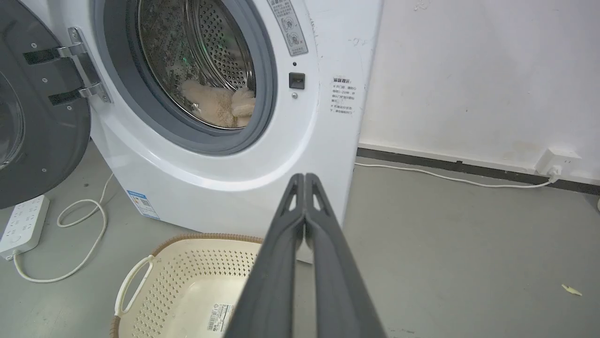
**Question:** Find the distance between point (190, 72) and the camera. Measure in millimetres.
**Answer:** I'd estimate 598 mm.

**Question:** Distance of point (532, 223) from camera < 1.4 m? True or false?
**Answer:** True

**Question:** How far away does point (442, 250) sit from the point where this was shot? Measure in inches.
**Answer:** It's about 25.1 in away.

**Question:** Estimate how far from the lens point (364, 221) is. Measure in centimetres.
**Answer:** 72.6 cm or so.

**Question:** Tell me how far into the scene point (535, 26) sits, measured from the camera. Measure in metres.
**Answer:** Somewhere near 0.574 m.

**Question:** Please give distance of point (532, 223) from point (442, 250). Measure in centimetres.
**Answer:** Somewhere around 34.9 cm.

